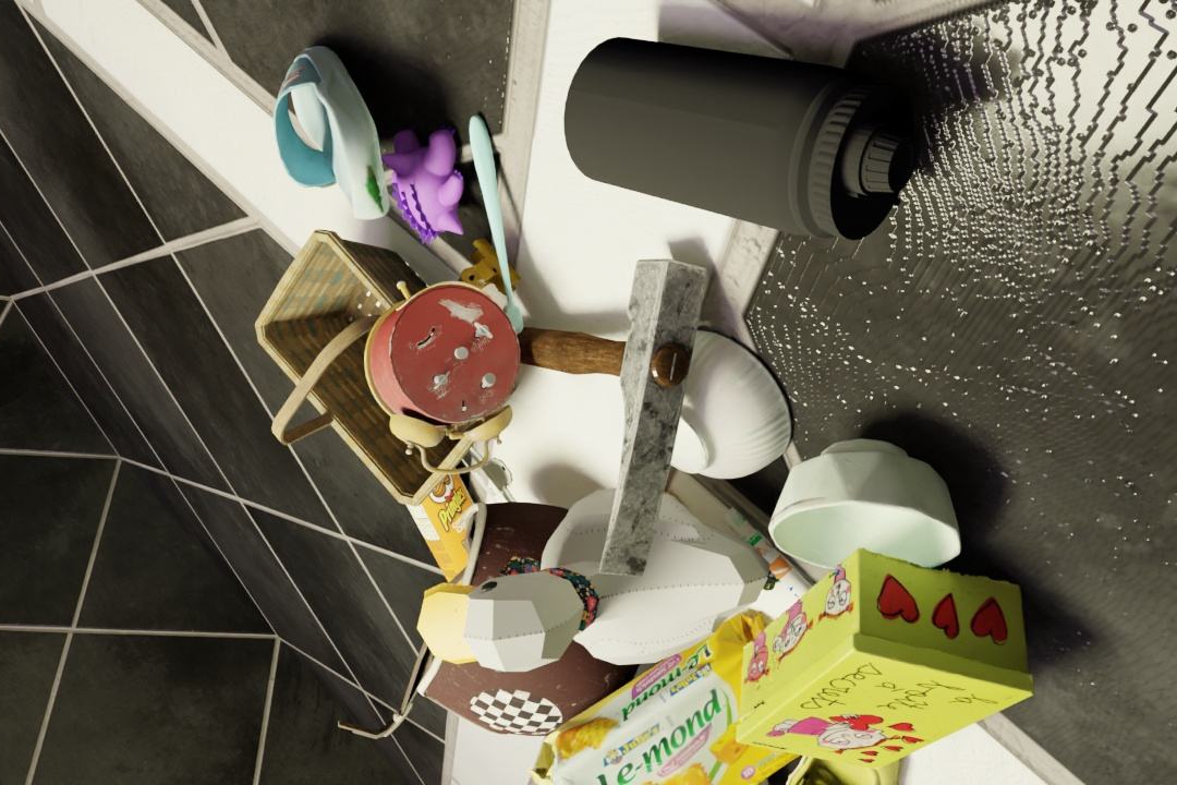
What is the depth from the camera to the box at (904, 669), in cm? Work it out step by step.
Opposite edges: (742, 660), (1028, 660)
Real span across the view ≈ 20.1 cm
Span in the image = 1028 − 742 = 286 px
Focal length ≈ 1000 px
Distance from the camera = focal length × real span ÷ span in the image = 1000 × 20.1 ÷ 286 = 70.3 cm
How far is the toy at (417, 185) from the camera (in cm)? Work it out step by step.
Opposite edges: (404, 130), (427, 244)
Real span across the view ≈ 9.8 cm
Span in the image = √((427 − 404)² + (244 − 130)²) = 116 px
Distance from the camera = focal length × real span ÷ span in the image = 1000 × 9.8 ÷ 116 = 84.5 cm
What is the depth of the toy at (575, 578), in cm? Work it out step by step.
Opposite edges: (442, 660), (689, 511)
Real span across the view ≈ 22.5 cm
Span in the image = √((689 − 442)² + (660 − 511)²) = 288 px
Distance from the camera = focal length × real span ÷ span in the image = 1000 × 22.5 ÷ 288 = 78.1 cm
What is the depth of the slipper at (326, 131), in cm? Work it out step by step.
Opposite edges: (317, 46), (359, 220)
Real span across the view ≈ 15.1 cm
Span in the image = √((359 − 317)² + (220 − 46)²) = 179 px
Distance from the camera = focal length × real span ÷ span in the image = 1000 × 15.1 ÷ 179 = 84.4 cm
